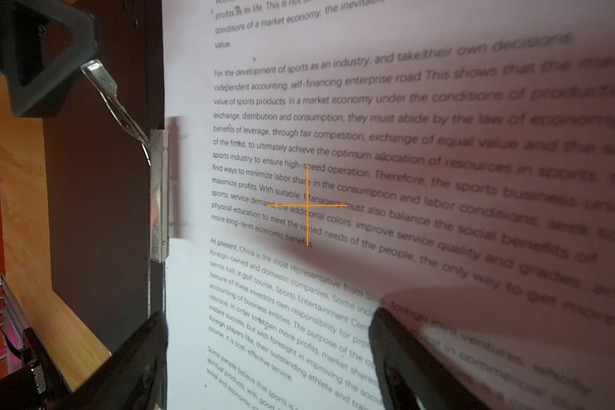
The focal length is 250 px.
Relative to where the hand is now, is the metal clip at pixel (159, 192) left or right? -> Looks like left.
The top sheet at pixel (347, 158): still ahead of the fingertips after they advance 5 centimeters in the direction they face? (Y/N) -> N.
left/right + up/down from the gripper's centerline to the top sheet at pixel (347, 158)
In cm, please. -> 3.2 centimeters to the right and 5.0 centimeters up, roughly.
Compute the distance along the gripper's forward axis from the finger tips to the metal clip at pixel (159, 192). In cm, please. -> Around 7.8 centimeters to go.
